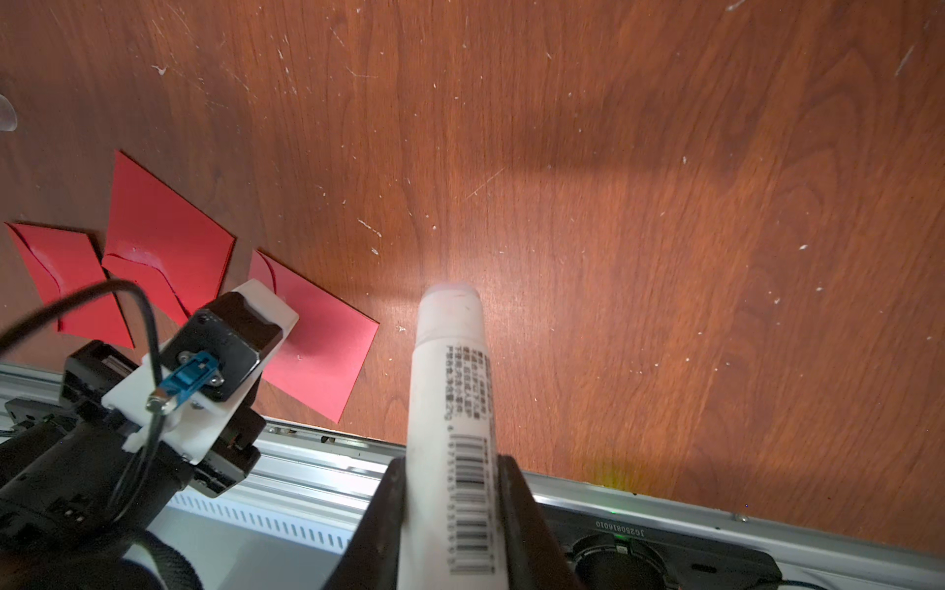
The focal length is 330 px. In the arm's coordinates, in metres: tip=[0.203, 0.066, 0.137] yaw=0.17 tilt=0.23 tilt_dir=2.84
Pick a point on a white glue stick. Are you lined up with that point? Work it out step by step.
White glue stick: at (451, 531)
Spot straight below the gripper: (499, 302)
Offset right in the picture ≈ 0.004 m
Offset up in the picture ≈ 0.016 m (measured in the arm's xy plane; from this camera angle, the point appears below the landing spot)
Picture right, in the arm's axes = (cos(yaw), sin(yaw)) = (cos(0.17), sin(0.17)) = (0.986, 0.169)
Picture up, in the arm's axes = (-sin(yaw), cos(yaw)) = (-0.169, 0.986)
Move = offset right × picture right + offset up × picture up = 0.004 × (0.986, 0.169) + 0.016 × (-0.169, 0.986) = (0.001, 0.016) m
New position = tip + move = (0.203, 0.066) + (0.001, 0.016) = (0.204, 0.082) m
Distance to move = √(0.001² + 0.016²) = 0.016 m
Lined up (within 0.02 m)? 0.016 < 0.02, so yes
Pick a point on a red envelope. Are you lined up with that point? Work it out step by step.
Red envelope: at (316, 363)
Spot straight below the gripper: (499, 302)
Offset right in the picture ≈ -0.143 m
Offset up in the picture ≈ -0.066 m
Picture right, in the arm's axes = (cos(yaw), sin(yaw)) = (cos(0.17), sin(0.17)) = (0.986, 0.169)
Picture up, in the arm's axes = (-sin(yaw), cos(yaw)) = (-0.169, 0.986)
Move = offset right × picture right + offset up × picture up = -0.143 × (0.986, 0.169) + (-0.066) × (-0.169, 0.986) = (-0.130, -0.089) m
New position = tip + move = (0.203, 0.066) + (-0.130, -0.089) = (0.073, -0.023) m
Distance to move = √((-0.130)² + (-0.089)²) = 0.158 m
Lined up (within 0.02 m)? 0.158 ≥ 0.02, so no
